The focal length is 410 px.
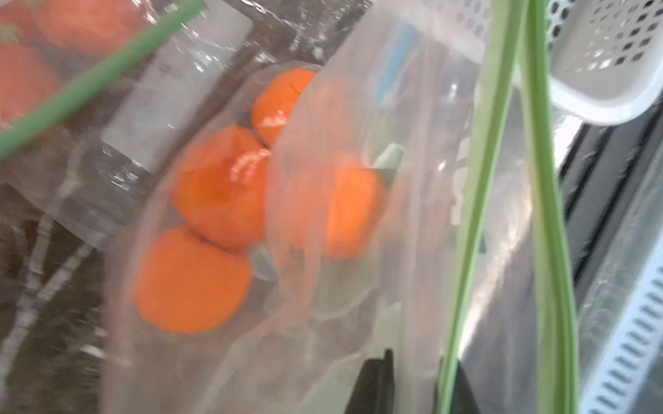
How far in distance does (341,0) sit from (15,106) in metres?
0.227

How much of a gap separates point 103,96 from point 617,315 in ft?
1.457

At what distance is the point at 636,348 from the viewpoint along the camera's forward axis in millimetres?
310

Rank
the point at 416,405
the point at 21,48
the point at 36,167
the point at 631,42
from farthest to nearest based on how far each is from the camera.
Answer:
the point at 36,167, the point at 21,48, the point at 631,42, the point at 416,405

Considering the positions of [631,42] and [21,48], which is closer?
[631,42]

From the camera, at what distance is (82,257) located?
375mm

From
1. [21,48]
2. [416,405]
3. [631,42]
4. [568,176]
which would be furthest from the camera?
[568,176]

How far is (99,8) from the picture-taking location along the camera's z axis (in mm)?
287

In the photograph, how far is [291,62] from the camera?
33.8 cm

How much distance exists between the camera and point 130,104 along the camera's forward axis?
36.1cm

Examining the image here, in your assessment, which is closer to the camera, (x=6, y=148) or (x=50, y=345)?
(x=6, y=148)

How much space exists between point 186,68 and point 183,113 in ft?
0.111

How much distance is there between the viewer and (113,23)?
0.291m

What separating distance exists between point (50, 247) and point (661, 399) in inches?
19.47

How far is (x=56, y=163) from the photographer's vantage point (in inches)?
14.69

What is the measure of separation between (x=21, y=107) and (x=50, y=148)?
80mm

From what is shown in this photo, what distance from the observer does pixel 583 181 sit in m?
0.310

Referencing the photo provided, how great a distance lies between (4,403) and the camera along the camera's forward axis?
1.281 ft

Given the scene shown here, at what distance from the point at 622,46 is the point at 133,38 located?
0.326m

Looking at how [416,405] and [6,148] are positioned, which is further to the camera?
[6,148]

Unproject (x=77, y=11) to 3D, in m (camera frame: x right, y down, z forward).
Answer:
(-0.158, -0.119, 0.286)

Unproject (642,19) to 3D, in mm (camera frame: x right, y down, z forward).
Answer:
(203, -114, 226)

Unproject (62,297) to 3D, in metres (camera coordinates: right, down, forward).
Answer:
(-0.200, 0.060, 0.379)
